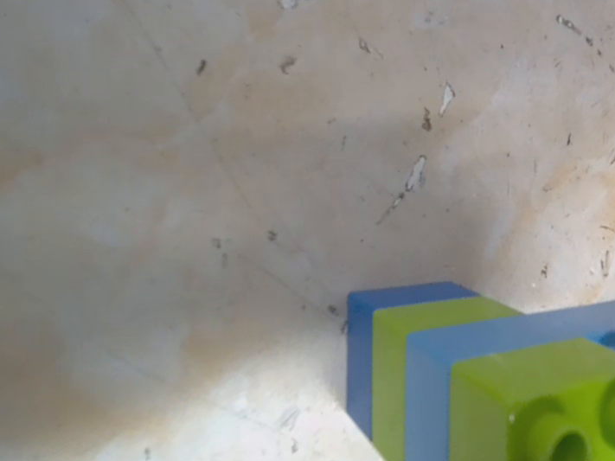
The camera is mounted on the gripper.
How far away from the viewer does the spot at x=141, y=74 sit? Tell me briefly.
Approximately 5.4 in.
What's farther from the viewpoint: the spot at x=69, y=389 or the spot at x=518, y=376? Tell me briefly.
The spot at x=69, y=389 sits farther back.
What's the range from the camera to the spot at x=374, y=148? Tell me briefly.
About 6.0 in from the camera.
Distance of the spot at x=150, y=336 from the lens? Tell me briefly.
That's 5.7 in.
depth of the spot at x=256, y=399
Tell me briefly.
The depth is 6.0 in.
